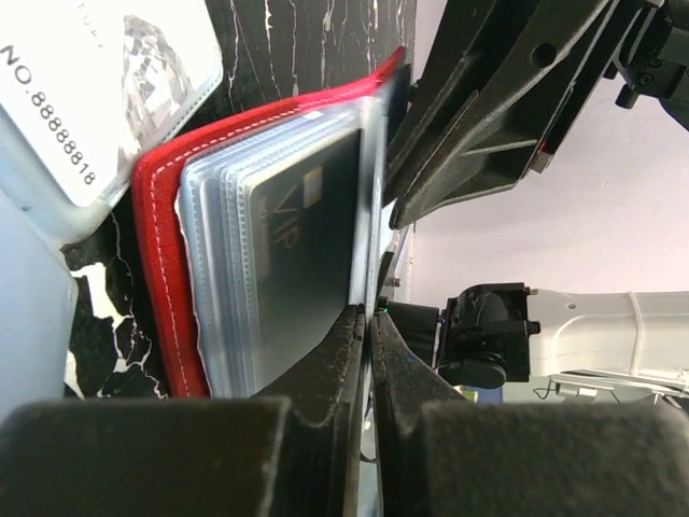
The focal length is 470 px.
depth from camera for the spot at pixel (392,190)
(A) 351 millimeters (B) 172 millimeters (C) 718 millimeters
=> (B)
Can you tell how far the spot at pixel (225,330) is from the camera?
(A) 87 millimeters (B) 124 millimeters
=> (B)
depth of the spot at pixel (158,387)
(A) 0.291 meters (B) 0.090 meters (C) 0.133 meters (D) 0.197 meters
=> (C)
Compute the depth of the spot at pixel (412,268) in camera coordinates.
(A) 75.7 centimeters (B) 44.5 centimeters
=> (A)
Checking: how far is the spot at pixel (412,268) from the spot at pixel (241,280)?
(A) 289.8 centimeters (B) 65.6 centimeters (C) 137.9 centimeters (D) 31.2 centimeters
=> (B)
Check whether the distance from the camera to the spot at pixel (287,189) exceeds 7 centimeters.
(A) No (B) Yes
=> (B)
